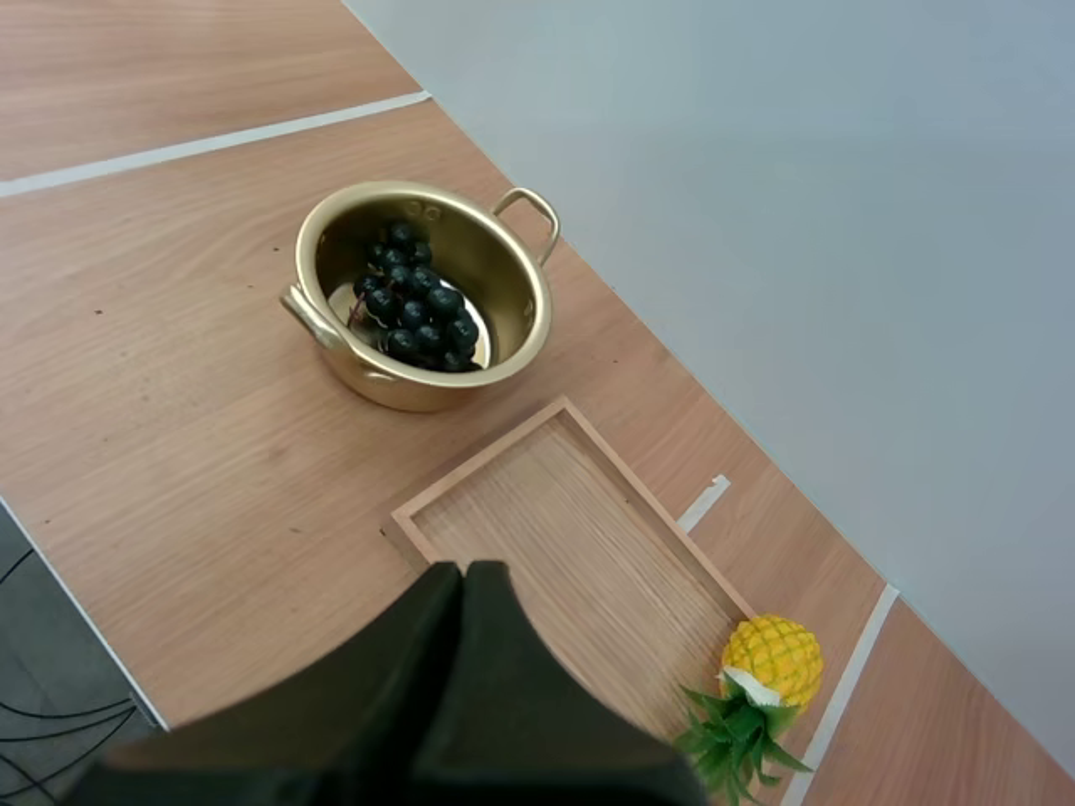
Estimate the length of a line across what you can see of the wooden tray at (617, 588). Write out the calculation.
Real size ≈ 20.0 cm
Edges: (471, 459), (683, 698)
Apparent size = √((683 - 471)² + (698 - 459)²) = 319 px
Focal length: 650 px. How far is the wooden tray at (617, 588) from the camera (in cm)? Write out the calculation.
Depth = focal length × real size / apparent size = 650 × 20.0 / 319 = 40.8 cm
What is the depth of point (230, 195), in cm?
46.8
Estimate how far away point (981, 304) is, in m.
0.401
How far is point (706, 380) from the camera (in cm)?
56.7
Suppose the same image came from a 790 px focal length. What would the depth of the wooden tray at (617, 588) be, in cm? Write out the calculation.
Depth = focal length × real size / apparent size = 790 × 20.0 / 319 = 49.5 cm
